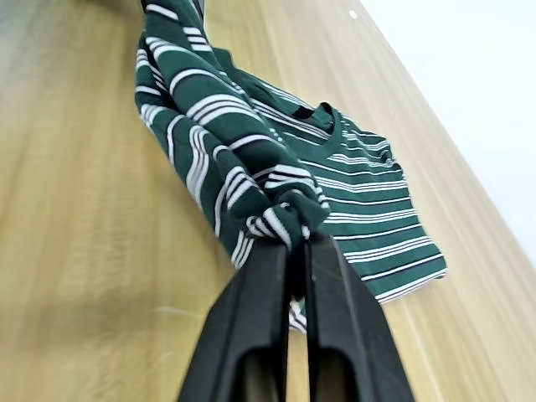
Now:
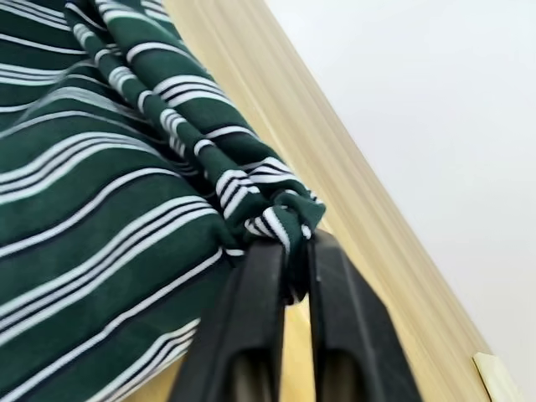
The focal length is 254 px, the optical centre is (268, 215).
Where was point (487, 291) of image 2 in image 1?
out of view
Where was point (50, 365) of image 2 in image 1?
[370, 277]
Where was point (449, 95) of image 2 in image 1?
out of view
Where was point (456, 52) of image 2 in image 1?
out of view
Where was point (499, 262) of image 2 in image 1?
out of view
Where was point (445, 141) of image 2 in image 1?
out of view
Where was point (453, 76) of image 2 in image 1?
out of view
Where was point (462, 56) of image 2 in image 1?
out of view
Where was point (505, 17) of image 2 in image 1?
out of view
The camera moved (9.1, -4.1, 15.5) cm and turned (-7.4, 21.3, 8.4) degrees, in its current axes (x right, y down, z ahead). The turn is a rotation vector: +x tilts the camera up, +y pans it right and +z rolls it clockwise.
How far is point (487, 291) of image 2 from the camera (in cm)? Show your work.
Match in image 1: out of view, so can't triangulate
Depth by eye ≈ 48.4 cm
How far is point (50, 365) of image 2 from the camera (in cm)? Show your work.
Match in image 1: (370, 277)
Lens distortion: small
With the camera's turn undone = (370, 277) rotated by (7.4, -21.3, -8.4) degrees = (275, 232)
Parallax in x = 275 - 50 = 225 px
Pixels from centre = 275 - 268 = 7 px
Depth = (focal length * move right - pixels from centre * move ahead) / parallax = (254 * 9.1 - 7 * 15.5) / 225 = (2311.4 - 108.5) / 225 = 2202.9 / 225 = 9.8 cm
